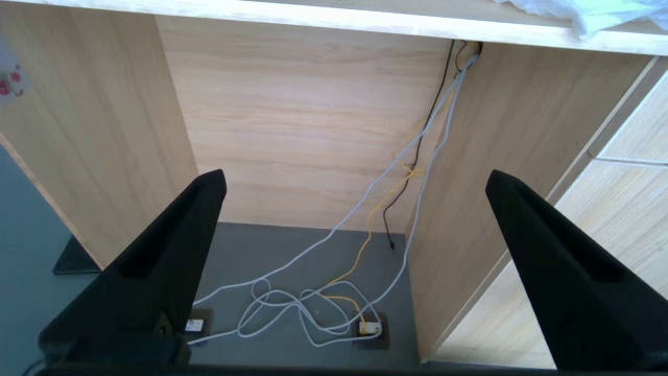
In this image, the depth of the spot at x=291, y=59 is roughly 85.8 centimetres.
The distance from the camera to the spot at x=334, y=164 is 110.6 centimetres.
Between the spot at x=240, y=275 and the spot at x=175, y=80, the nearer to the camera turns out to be the spot at x=175, y=80.
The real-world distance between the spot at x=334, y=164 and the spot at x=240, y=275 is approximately 49.8 centimetres.
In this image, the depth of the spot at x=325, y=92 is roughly 92.2 centimetres.
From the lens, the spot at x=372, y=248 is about 129.0 centimetres away.
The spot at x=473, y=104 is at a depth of 79.2 centimetres.
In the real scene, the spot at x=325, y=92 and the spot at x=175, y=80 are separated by 39.2 centimetres, point to point.
